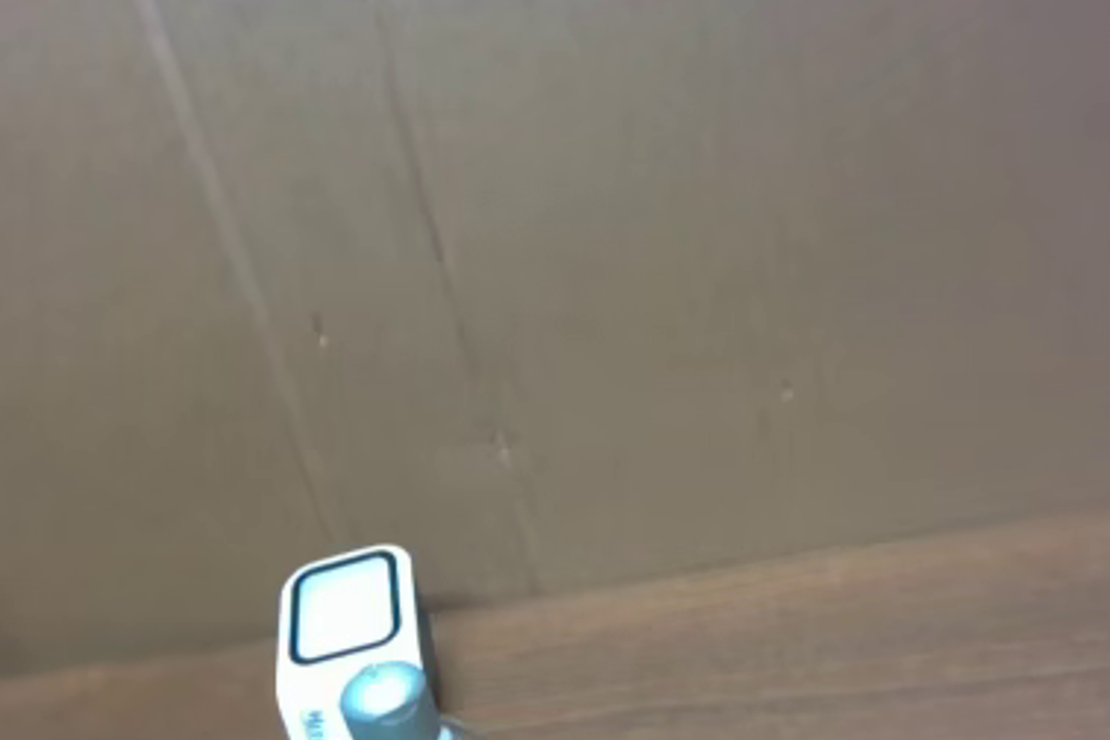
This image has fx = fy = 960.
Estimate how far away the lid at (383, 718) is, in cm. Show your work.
Real size ≈ 2.9 cm
Edges: (350, 732), (432, 699)
Apparent size = √((432 − 350)² + (732 − 699)²) = 88 px
Distance from the camera = focal length × real size / apparent size = 960 × 2.9 / 88 = 31.6 cm
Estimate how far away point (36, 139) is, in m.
0.654
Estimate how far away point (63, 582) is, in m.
0.823
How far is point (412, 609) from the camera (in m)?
0.583
